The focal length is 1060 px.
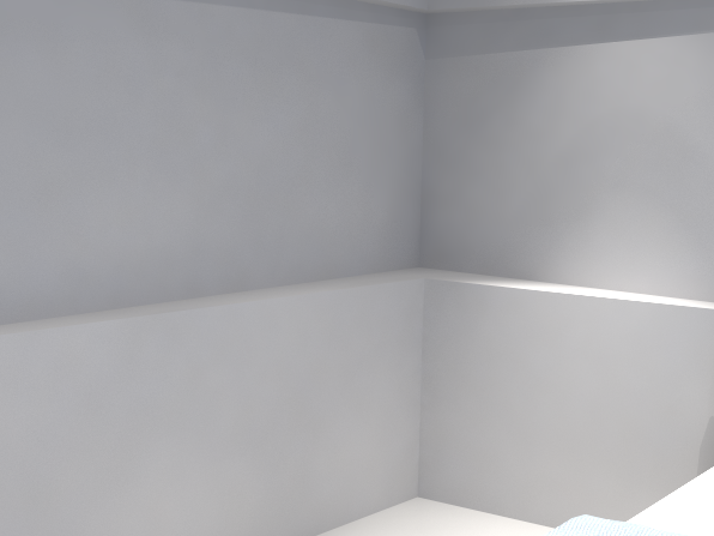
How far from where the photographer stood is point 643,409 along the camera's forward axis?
3866 millimetres

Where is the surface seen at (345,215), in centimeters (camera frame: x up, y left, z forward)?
(21, 4, 422)

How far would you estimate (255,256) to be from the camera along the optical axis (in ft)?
12.6

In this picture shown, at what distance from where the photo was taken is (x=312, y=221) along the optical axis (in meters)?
4.07

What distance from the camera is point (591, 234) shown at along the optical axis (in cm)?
413

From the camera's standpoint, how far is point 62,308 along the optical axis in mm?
3225

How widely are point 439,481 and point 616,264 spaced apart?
44.6 inches

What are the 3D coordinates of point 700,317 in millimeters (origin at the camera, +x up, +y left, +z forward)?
(-171, -1203, 3723)

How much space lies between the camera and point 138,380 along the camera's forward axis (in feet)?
10.8

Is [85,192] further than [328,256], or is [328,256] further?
[328,256]

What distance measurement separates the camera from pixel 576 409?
4004 mm

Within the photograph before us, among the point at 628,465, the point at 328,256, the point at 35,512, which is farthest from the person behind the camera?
the point at 328,256

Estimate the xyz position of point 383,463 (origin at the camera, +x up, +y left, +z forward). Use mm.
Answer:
(-763, -107, 4227)

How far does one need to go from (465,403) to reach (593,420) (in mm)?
530

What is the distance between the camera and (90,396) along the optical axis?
316 centimetres

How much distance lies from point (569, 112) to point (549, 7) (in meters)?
0.43

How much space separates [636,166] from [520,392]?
97 centimetres

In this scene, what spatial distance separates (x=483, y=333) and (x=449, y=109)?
0.98m

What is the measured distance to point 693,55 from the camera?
3.80 metres

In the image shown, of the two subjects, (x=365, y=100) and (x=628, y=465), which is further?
(x=365, y=100)

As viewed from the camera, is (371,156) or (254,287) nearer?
(254,287)

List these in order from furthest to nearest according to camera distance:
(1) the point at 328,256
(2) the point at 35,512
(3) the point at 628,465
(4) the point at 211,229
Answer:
(1) the point at 328,256 → (3) the point at 628,465 → (4) the point at 211,229 → (2) the point at 35,512

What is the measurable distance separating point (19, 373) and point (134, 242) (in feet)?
2.00
